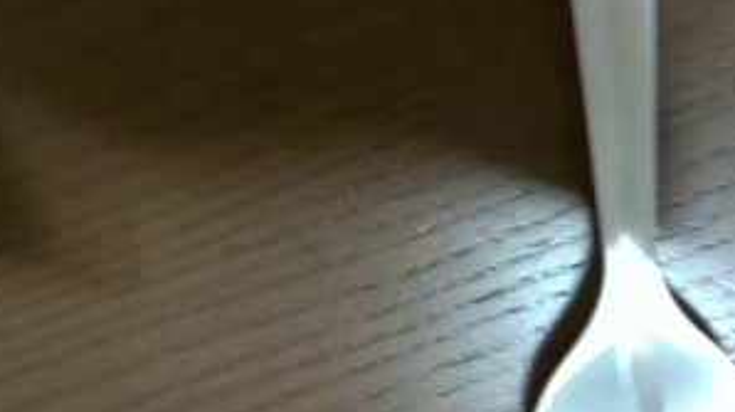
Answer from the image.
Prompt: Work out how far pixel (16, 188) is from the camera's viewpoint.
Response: 0.122 m

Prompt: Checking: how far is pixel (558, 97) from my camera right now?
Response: 0.114 m

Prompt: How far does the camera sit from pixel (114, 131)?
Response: 0.119 m

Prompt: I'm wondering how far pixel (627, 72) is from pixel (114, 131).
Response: 0.074 m

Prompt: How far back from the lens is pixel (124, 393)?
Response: 0.134 m

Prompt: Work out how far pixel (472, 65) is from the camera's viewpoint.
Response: 0.113 m

